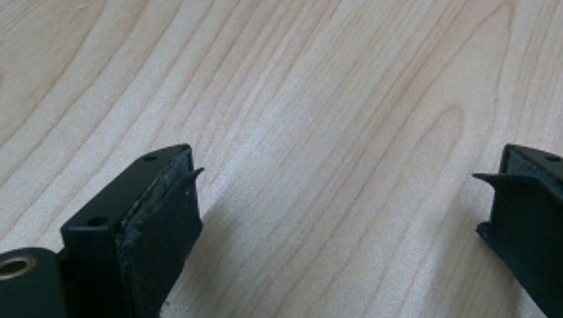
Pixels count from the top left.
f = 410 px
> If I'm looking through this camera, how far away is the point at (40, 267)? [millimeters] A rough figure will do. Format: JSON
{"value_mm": 64}
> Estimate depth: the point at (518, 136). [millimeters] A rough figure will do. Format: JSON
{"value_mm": 111}
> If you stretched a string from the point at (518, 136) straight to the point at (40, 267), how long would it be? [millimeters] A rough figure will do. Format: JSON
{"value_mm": 115}
